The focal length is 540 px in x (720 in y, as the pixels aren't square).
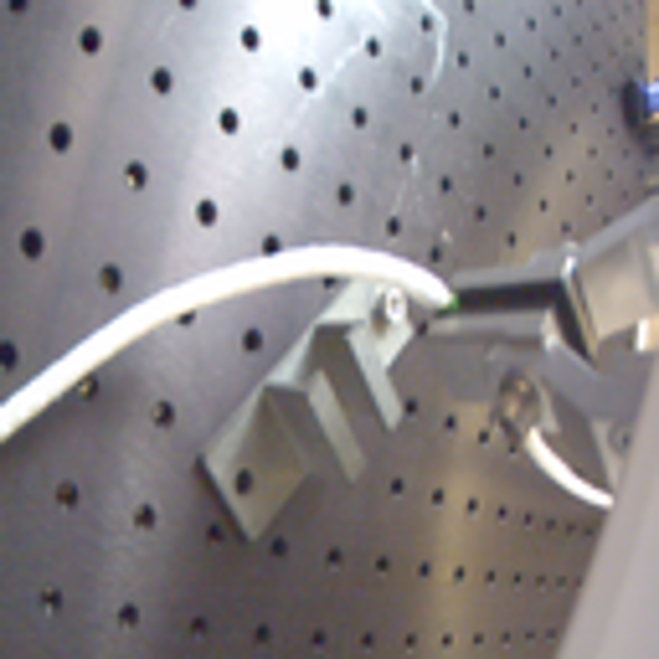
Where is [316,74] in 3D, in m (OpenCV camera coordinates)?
(-0.007, -0.071, 0.190)

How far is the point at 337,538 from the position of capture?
0.648 feet

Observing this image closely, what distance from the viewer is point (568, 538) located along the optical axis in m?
0.298

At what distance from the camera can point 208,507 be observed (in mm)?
168

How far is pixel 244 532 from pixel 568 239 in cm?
22.1

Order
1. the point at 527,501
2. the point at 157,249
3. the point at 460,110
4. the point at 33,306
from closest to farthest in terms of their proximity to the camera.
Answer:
the point at 33,306
the point at 157,249
the point at 460,110
the point at 527,501

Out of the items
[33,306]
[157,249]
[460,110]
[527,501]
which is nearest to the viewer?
[33,306]

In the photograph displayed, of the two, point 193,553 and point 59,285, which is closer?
point 59,285

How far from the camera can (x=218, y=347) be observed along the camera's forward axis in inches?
6.68

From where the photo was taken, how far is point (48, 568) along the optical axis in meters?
0.138

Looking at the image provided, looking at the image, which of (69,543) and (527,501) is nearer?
(69,543)

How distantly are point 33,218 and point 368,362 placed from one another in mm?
106

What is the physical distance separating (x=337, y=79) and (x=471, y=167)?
0.252 ft

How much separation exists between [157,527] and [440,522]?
125 millimetres

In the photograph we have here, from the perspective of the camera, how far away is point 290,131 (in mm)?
183

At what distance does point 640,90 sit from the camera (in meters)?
0.338

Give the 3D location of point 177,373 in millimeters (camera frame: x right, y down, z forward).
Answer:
(-48, 9, 162)

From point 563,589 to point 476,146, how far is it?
206 mm

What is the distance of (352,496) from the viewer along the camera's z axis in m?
0.201

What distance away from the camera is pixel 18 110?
0.429 feet

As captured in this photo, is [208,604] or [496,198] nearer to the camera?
[208,604]

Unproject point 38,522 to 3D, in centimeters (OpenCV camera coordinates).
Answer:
(-8.5, 4.1, 13.6)

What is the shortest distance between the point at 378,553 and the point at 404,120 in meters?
0.132
